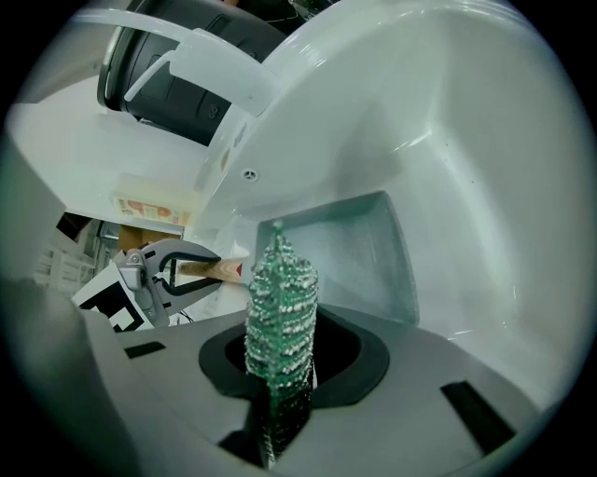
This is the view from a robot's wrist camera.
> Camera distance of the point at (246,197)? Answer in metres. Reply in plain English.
In this image, the depth of the point at (246,197) is roughly 0.242 metres.
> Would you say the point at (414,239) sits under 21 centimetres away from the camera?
Yes.
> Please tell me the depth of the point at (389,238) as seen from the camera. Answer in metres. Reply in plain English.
Looking through the camera, the point at (389,238) is about 0.152 metres away.
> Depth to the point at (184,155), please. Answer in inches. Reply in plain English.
From where the picture was taken, the point at (184,155) is about 14.7 inches away.
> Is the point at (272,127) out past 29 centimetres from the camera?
No.
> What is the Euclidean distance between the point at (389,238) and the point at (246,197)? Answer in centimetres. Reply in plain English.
The segment joining the point at (389,238) and the point at (246,197) has a length of 23.3 centimetres.
